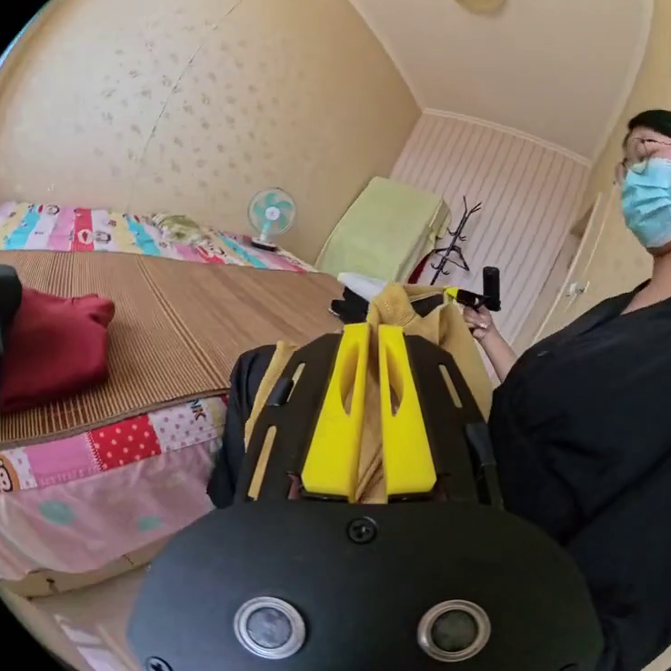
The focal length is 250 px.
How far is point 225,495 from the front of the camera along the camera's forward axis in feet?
1.450

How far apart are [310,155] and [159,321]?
6.989 feet

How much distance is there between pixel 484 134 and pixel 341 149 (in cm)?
175.9

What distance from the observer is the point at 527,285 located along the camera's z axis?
2.168 metres

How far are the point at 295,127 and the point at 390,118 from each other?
4.310 ft

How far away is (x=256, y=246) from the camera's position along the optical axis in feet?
6.175

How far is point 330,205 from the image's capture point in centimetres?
253.1

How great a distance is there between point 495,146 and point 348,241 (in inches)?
83.08

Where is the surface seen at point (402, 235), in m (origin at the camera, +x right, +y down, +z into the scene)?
(0.674, -1.048, 2.468)

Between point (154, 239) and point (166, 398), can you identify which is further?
point (154, 239)

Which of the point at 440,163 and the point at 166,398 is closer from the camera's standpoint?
the point at 166,398

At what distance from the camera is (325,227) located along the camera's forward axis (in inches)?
105.35

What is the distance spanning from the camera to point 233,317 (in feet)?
2.673

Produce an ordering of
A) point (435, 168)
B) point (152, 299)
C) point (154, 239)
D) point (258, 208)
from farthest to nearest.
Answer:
1. point (435, 168)
2. point (258, 208)
3. point (154, 239)
4. point (152, 299)

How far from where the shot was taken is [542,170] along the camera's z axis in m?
1.856

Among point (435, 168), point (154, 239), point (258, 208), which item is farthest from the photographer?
point (435, 168)

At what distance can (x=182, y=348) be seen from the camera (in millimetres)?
567

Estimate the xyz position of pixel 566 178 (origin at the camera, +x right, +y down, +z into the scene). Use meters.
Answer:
(2.485, -1.771, 1.720)

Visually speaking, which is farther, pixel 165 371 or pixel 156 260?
pixel 156 260

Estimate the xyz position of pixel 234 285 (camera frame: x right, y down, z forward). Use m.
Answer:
(-0.447, -0.216, 1.071)

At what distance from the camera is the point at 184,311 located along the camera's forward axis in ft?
2.348

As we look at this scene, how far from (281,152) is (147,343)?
200.0 cm

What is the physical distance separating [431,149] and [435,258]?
1427 mm
